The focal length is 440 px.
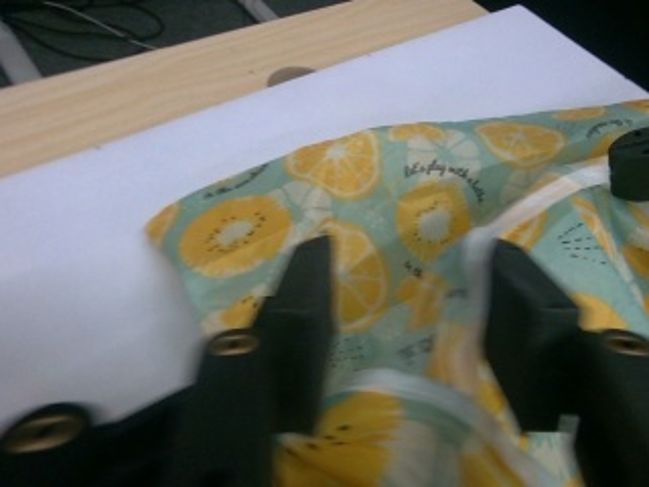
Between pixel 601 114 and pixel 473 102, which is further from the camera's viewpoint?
pixel 473 102

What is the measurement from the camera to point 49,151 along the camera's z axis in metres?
0.26

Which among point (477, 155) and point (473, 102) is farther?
point (473, 102)

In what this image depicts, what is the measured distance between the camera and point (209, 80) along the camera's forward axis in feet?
1.04

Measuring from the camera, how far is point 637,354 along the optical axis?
0.201 ft

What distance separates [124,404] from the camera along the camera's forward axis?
0.603ft

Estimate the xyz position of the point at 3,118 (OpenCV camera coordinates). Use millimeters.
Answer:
(-189, -74, 278)

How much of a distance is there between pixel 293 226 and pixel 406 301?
0.211 ft

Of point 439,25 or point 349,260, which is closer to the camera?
point 349,260

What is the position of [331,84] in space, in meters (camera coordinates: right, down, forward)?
(0.005, -0.110, 0.303)

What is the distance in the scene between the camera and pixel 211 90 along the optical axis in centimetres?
31.0

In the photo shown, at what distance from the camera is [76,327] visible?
7.85 inches

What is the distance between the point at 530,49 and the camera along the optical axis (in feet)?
1.19

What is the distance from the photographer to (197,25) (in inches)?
59.54

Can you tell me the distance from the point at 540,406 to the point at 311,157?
0.559ft

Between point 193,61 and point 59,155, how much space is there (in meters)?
0.12

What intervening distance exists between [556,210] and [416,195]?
7.5 cm

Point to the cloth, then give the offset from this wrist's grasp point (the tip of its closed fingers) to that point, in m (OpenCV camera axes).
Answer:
(362,173), offset (-0.001, -0.043, 0.111)
